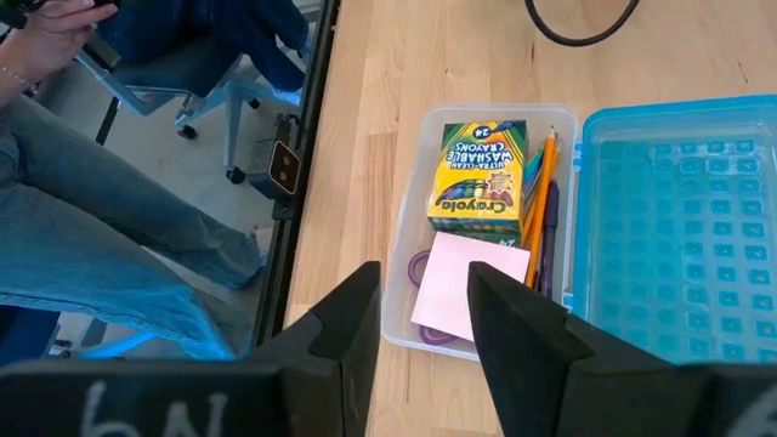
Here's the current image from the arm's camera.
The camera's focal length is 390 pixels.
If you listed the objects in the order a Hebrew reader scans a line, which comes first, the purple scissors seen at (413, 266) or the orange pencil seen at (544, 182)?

the orange pencil

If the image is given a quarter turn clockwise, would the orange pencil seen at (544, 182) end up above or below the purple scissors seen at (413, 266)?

below

